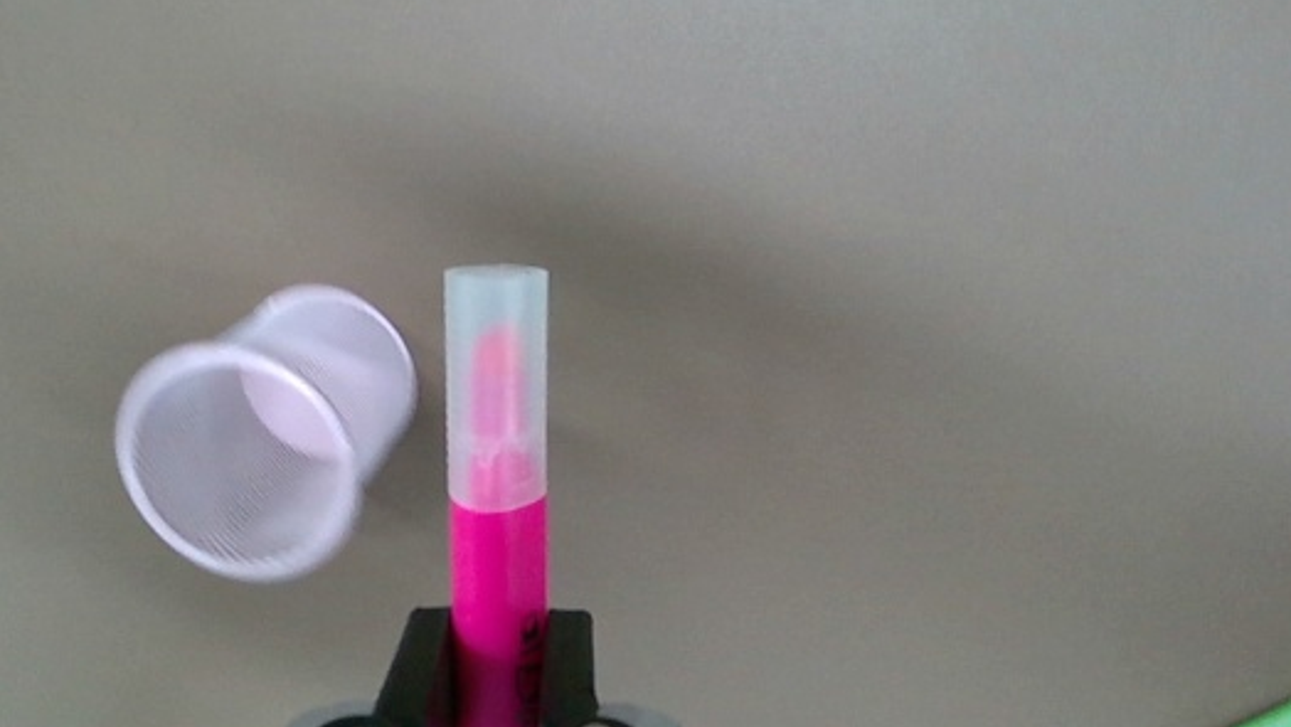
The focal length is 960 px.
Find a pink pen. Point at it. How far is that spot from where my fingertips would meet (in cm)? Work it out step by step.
Where the fingertips would meet: pixel (497, 667), depth: about 16.4 cm
Pink pen: pixel (496, 306), depth: about 14.1 cm
Ahead = object depth - fingertip depth = 14.1 - 16.4 = -2.3 cm
Right of the fingertips: about 0.1 cm
Down from the fingertips: about -6.2 cm
Distance = sqrt(ahead^2 + right^2 + down^2) = sqrt((-2.3)^2 + 0.1^2 + (-6.2)^2) = 6.6 cm
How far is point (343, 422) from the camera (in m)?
0.341
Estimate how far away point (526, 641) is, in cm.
14.9
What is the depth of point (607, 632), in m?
0.458
